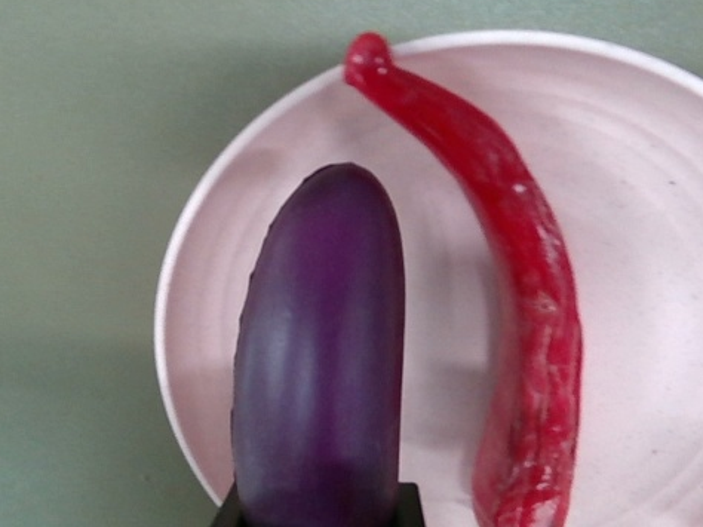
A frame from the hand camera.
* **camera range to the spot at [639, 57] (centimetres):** 12.8
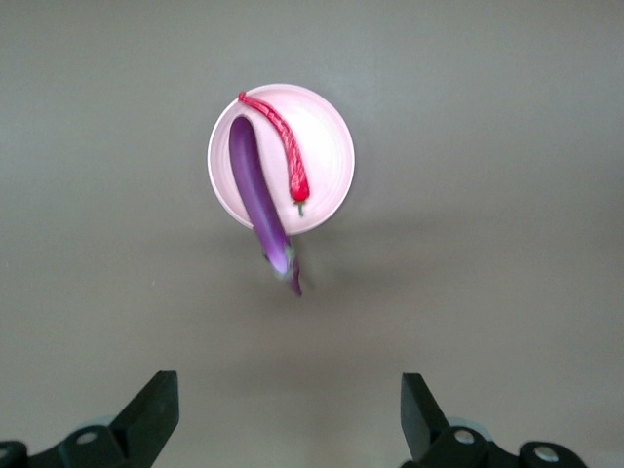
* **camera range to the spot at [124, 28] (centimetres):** 50.0
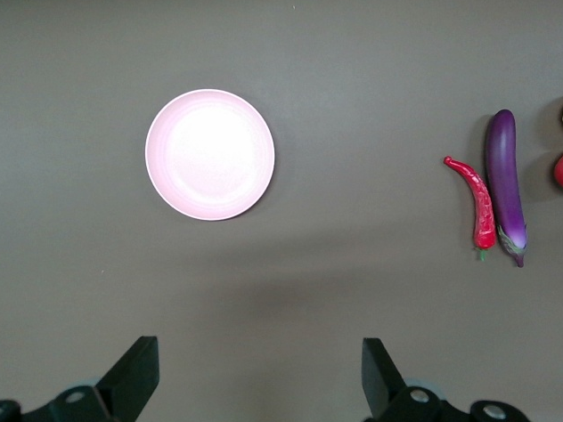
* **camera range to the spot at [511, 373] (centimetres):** 58.8
